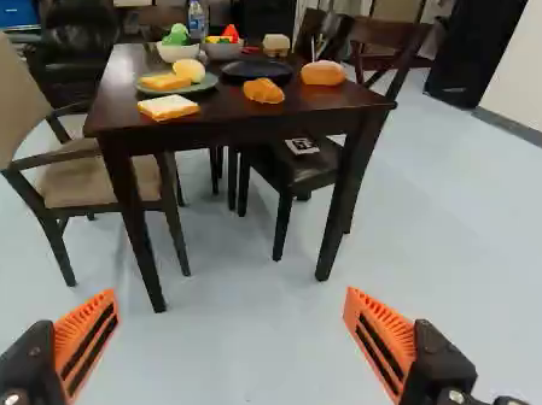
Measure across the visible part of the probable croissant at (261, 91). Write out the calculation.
Physical span ~ 11.1 cm
Endpoints: (243, 91), (283, 91)
Apparent span = 283 - 243 = 40 px
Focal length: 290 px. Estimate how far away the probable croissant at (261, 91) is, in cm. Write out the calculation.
Depth = focal length * physical span / apparent span = 290 * 11.1 / 40 = 80.5 cm
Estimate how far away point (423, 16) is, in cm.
400.6
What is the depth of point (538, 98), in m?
2.404
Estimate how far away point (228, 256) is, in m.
1.385
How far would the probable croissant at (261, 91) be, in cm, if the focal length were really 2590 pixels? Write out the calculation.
Depth = focal length * physical span / apparent span = 2590 * 11.1 / 40 = 718.7 cm
